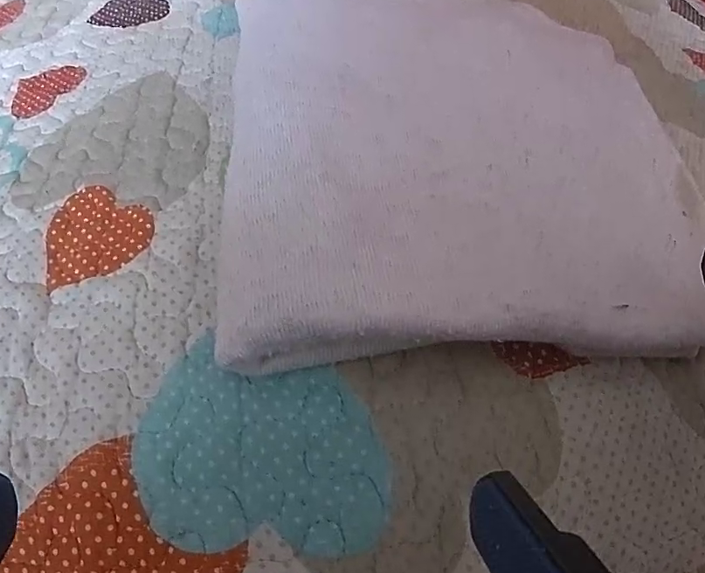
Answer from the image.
Q: Out of the point at column 351, row 568 and the pale pink cloth at pixel column 445, row 169, which is closer in? Reply in plain English.
A: Looking at the point at column 351, row 568 and the pale pink cloth at pixel column 445, row 169, what sits nearer the lens is the point at column 351, row 568.
Q: The point at column 431, row 314 closer than the point at column 701, row 320?
A: Yes
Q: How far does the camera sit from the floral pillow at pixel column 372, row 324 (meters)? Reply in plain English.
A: No floral pillow in view, so I can't say.
